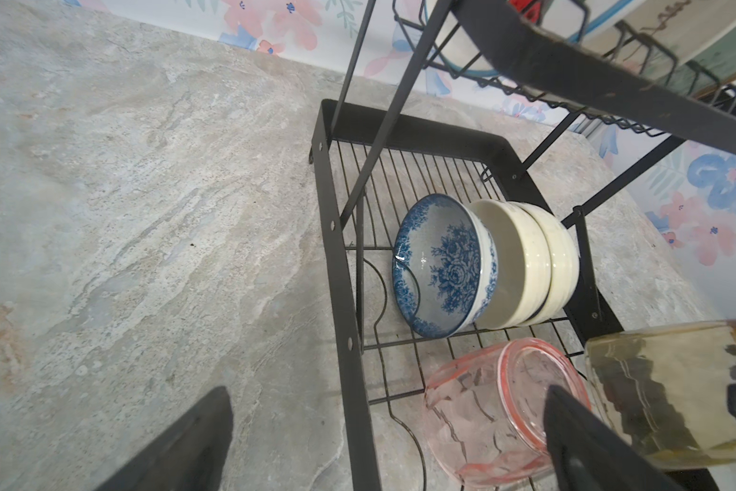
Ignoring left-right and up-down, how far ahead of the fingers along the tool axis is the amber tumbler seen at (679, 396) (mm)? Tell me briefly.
I'd say 64 millimetres.
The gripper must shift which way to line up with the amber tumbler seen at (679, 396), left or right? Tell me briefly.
Pretty sure it's right.
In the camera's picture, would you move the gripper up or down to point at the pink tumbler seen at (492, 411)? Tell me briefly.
Down in the wrist-cam view.
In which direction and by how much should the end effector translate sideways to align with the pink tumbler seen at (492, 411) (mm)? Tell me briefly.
65 millimetres to the right, roughly.
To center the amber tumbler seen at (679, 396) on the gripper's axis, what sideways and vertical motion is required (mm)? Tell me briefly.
You'd move 179 millimetres to the right and 88 millimetres down.
